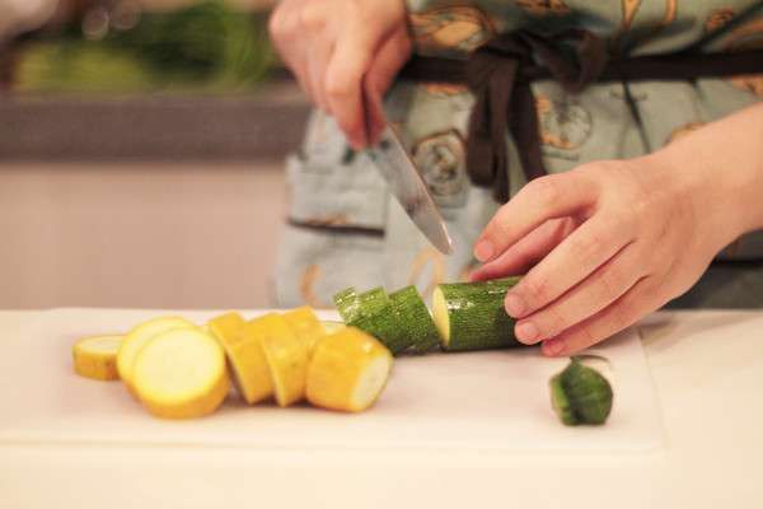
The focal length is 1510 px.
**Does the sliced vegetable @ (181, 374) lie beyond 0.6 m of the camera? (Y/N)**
Y

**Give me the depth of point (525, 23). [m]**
1.079 m

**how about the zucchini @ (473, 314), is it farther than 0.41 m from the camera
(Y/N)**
Y

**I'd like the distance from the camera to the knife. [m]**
1.034 m

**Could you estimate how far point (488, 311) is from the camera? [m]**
0.936 m

